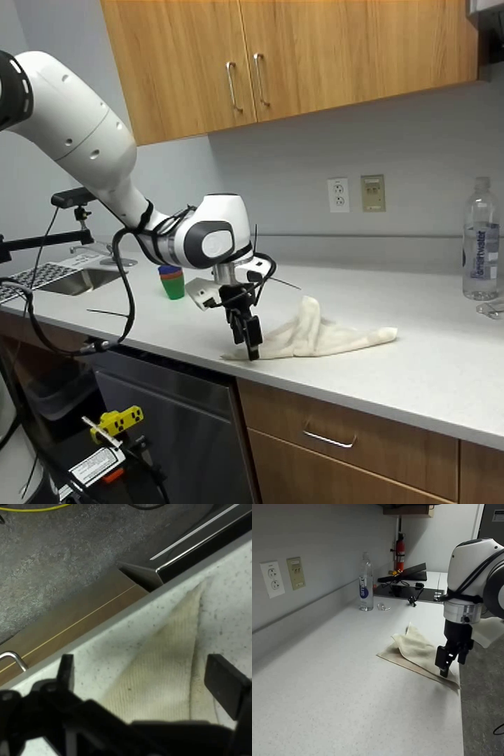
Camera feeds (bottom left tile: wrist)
**How far does the spot at [1, 565] lie from the point of view of this shot?
[A] 509mm
[B] 1029mm**
[B]

**Camera distance of the spot at [164, 701]?
[A] 201mm
[B] 297mm**
[A]

**quick check: the spot at [181, 728] or the cloth at [162, 671] closer to cam?
[A] the cloth at [162, 671]
[B] the spot at [181, 728]**
[B]

